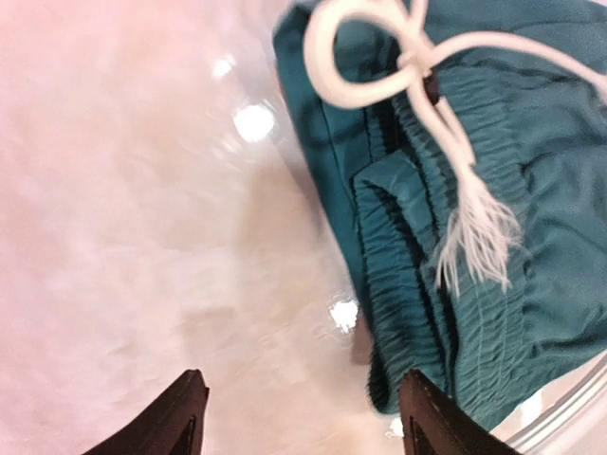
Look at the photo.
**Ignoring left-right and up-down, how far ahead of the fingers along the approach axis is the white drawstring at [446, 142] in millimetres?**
38

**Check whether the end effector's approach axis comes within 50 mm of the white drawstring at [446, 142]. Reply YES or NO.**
NO

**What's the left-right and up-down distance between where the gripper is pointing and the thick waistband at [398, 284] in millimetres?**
right: 43 / up: 3

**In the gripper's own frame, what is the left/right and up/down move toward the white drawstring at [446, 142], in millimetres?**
right: 48 / up: 70

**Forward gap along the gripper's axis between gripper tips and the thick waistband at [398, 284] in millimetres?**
53

